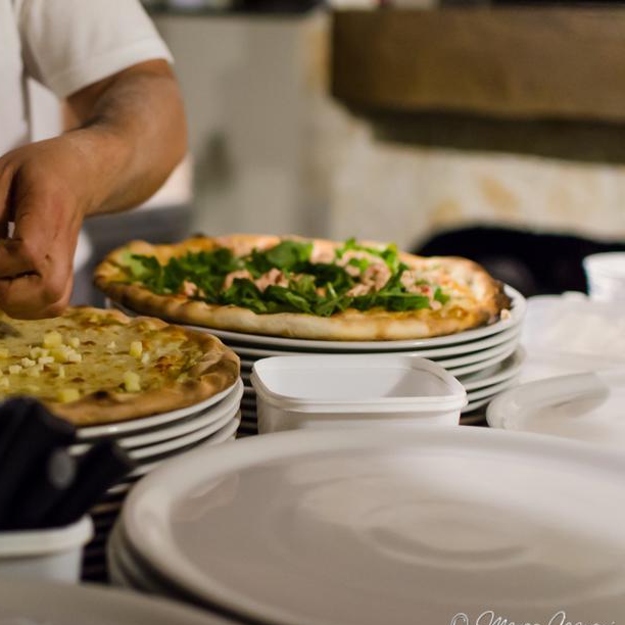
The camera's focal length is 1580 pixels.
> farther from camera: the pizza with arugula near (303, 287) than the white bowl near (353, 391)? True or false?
True
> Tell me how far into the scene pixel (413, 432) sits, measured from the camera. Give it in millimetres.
959 mm
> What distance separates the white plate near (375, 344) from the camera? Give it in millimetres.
1118 mm
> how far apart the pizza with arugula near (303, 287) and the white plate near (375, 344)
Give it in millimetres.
118 mm
